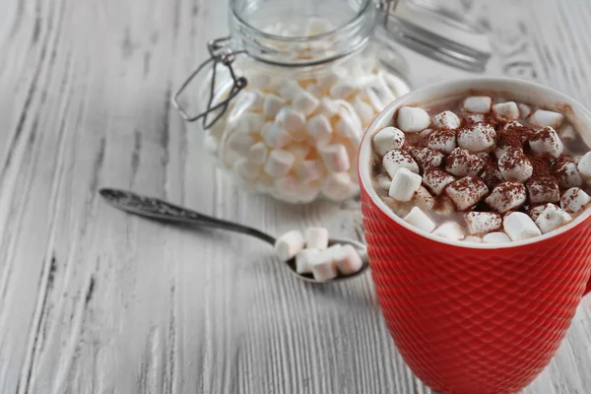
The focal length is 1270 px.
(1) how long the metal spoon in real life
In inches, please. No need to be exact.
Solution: Somewhere around 5 inches.
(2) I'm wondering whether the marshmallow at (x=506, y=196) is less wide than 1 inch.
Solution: Yes
